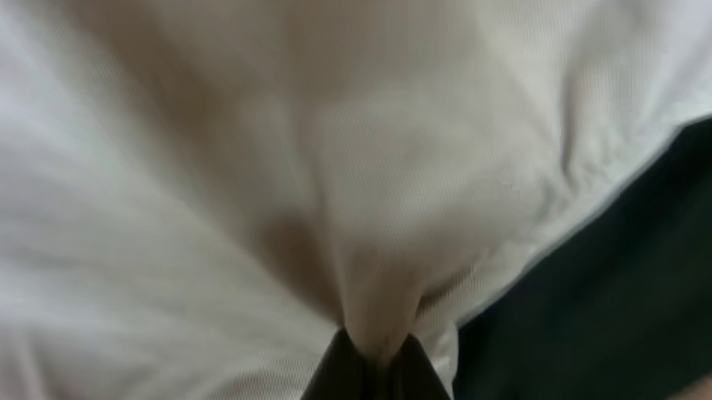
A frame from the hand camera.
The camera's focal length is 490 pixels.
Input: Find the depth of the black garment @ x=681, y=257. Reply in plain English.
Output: Its depth is about 12.9 centimetres.
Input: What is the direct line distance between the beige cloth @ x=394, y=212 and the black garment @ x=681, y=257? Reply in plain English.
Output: It's about 8.1 centimetres.
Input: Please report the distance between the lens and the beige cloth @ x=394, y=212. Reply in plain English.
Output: About 11.8 centimetres from the camera.
